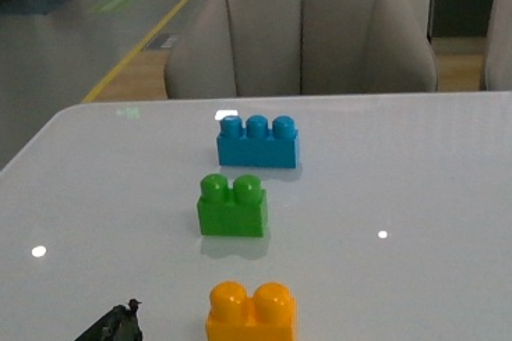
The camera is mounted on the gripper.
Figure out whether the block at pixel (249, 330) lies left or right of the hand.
left
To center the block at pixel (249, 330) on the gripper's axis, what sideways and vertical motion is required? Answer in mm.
left: 46, down: 227
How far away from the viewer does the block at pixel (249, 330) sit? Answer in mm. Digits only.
404
